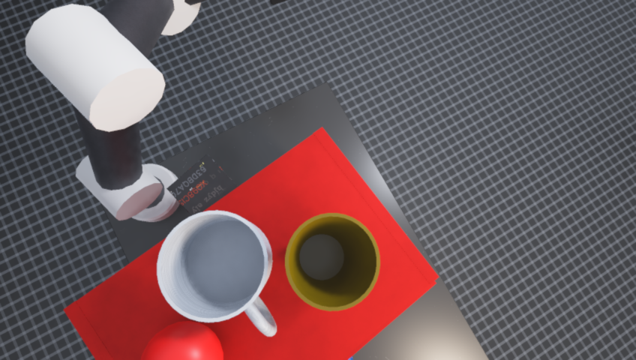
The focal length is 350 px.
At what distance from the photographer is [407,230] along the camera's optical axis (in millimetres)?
714

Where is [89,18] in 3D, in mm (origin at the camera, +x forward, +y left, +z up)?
(329, 213, 151)

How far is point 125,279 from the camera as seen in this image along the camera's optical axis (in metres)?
0.37

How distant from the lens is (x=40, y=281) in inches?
53.47

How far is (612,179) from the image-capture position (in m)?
1.63

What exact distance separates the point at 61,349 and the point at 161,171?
3.756 feet

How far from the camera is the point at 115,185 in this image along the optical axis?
0.50 m

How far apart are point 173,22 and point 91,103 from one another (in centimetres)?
25.5

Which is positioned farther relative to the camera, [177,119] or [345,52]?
[345,52]

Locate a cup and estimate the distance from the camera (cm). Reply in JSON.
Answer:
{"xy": [332, 262], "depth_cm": 38.5}

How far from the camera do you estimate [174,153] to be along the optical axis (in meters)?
1.49

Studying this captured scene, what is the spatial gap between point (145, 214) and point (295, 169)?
0.38 meters

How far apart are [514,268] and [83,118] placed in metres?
1.65

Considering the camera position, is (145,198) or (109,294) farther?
(145,198)

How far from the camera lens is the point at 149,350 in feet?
1.01

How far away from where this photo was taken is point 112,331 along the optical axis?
358 millimetres

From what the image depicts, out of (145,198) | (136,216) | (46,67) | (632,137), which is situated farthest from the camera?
(632,137)

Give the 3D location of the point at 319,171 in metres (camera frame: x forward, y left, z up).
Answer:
(0.406, -0.001, 0.010)

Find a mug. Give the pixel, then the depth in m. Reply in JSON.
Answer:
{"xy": [217, 269], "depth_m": 0.374}
